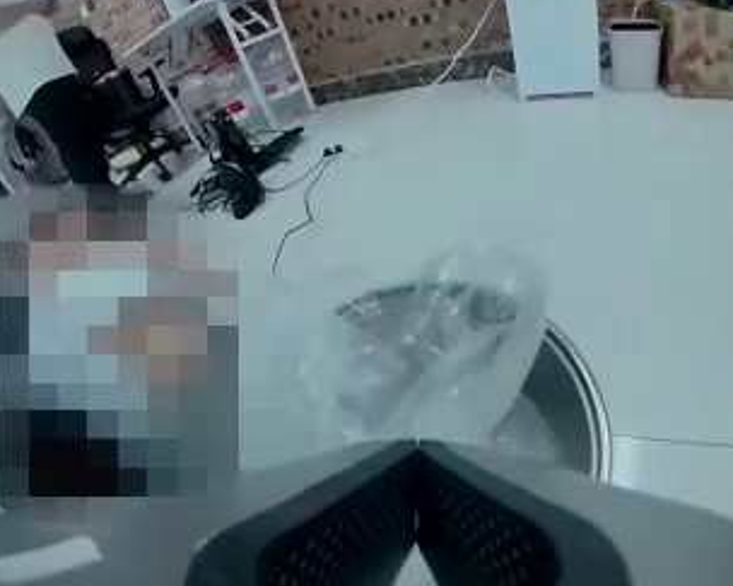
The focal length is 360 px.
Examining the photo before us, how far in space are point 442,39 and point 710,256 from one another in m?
1.57

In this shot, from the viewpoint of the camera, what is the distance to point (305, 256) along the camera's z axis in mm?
931

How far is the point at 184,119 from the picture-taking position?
2.16 m

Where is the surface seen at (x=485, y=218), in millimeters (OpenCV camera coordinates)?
(272, -172, 790)

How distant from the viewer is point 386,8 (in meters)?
1.49

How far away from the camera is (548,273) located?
2.025ft

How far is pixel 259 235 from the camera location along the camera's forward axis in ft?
3.62

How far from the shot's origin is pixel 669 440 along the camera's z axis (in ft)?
1.18

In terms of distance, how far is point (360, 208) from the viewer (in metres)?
1.01

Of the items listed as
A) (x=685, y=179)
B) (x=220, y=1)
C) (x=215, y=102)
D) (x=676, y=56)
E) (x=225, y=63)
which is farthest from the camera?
(x=215, y=102)

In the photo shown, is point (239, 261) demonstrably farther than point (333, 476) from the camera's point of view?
Yes

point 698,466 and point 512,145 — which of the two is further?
point 512,145

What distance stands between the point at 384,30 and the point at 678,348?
1873mm

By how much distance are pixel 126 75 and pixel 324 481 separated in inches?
99.46

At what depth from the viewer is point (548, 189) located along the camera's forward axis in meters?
0.78

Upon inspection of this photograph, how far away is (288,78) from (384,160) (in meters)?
1.11

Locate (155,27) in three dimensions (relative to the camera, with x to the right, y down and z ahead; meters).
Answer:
(-1.569, -1.833, 2.072)

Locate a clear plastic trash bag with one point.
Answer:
(427,336)
